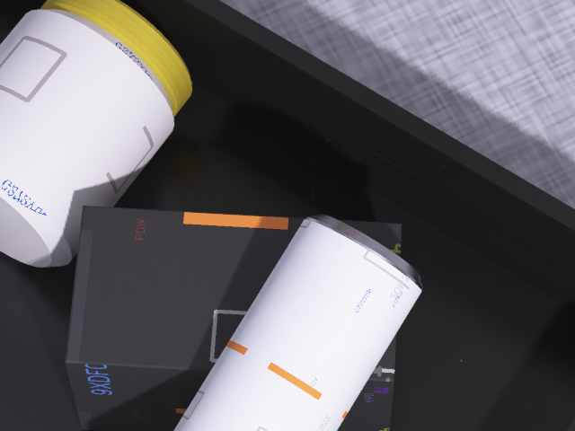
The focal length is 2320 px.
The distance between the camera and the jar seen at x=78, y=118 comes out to 0.954 meters.
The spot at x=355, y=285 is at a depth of 0.868 meters.
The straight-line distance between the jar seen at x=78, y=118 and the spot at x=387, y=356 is 0.164 meters.
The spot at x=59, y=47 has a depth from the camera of 0.964 meters.
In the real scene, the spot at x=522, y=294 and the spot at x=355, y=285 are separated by 0.154 meters, point to point.
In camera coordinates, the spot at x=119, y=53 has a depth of 0.965 meters.
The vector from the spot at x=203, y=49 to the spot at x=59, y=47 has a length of 0.075 meters.
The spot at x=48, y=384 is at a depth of 0.986 meters.
